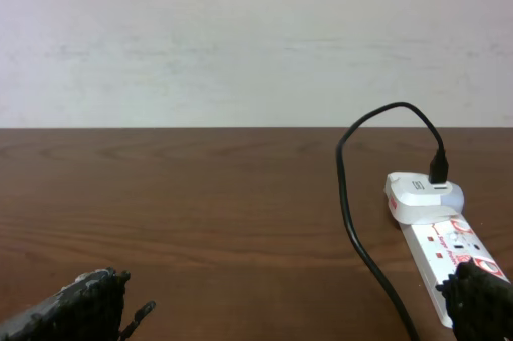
The black plug sits 28.9 centimetres from the gripper's fingertips.
